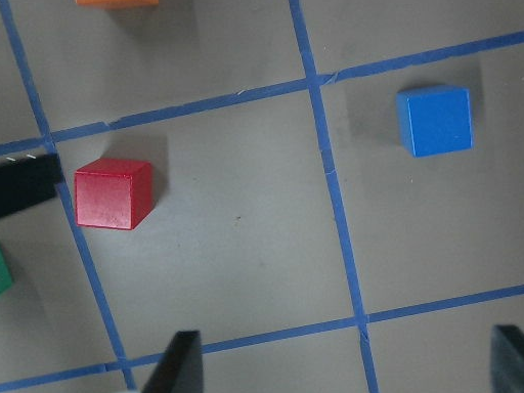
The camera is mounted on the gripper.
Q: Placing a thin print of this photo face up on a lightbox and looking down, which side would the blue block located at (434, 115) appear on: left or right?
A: Right.
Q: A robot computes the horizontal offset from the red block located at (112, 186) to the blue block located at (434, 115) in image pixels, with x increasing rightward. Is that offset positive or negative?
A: Positive.
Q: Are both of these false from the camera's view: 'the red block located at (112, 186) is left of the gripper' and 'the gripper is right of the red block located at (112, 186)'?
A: No.
